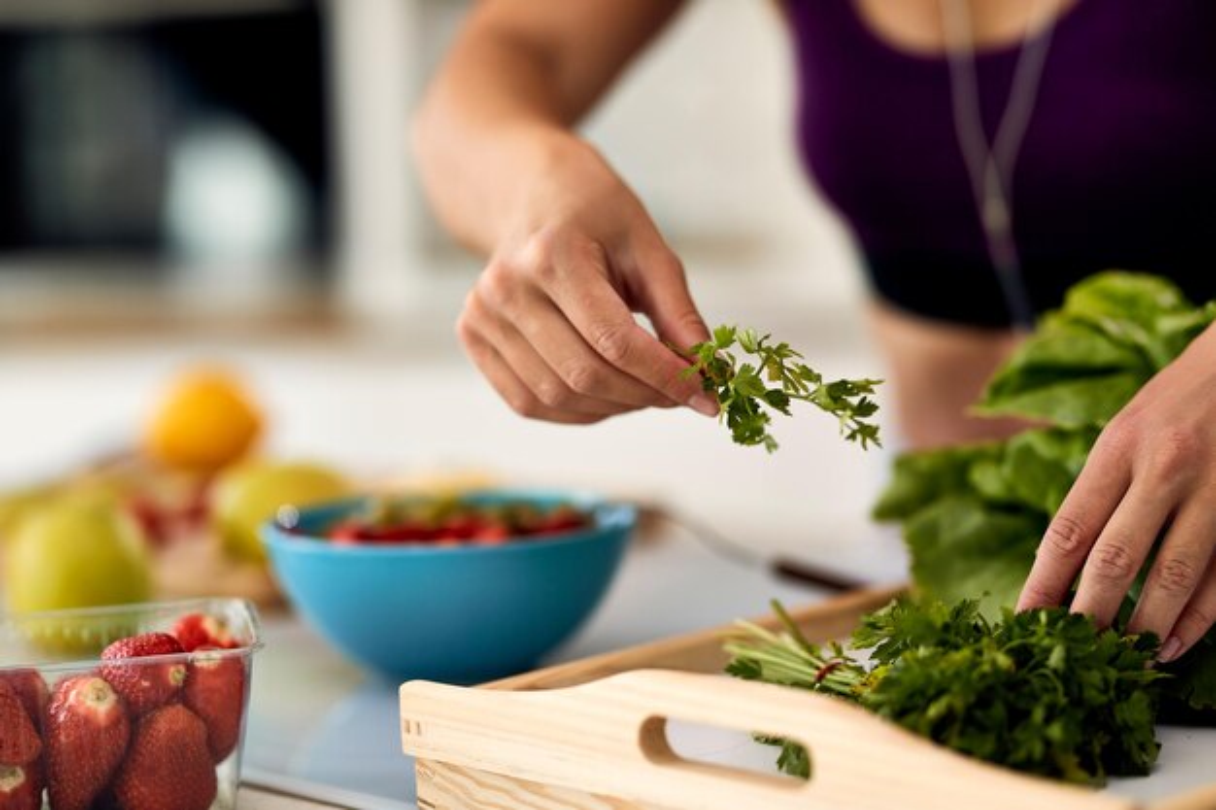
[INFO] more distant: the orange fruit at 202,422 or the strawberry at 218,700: orange fruit
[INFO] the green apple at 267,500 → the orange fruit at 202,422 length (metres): 0.34
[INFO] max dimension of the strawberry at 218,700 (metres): 0.05
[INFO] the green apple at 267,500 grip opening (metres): 0.08
